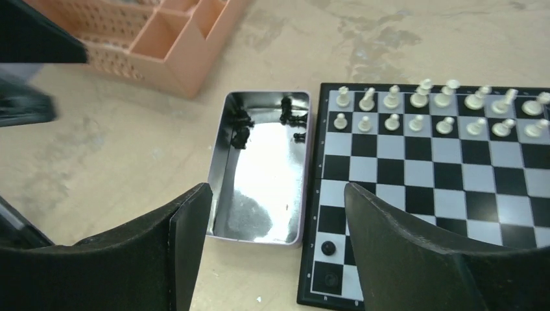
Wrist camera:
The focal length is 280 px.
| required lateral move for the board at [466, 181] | right |
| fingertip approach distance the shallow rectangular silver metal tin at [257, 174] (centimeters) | 14 |
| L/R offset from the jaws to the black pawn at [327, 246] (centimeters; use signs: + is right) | +5 |
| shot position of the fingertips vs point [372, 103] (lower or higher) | lower |
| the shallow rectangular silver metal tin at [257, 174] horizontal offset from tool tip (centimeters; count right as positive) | -3 |
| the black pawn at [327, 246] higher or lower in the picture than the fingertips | lower |
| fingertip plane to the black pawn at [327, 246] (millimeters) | 38 |
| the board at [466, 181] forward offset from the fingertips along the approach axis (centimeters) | 10 |
